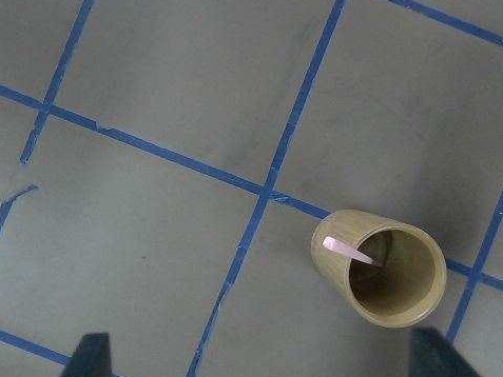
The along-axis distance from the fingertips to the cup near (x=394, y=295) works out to 270 millimetres.
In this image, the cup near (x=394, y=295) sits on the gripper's right.
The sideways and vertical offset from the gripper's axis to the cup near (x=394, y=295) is 143 millimetres to the right and 90 millimetres down.
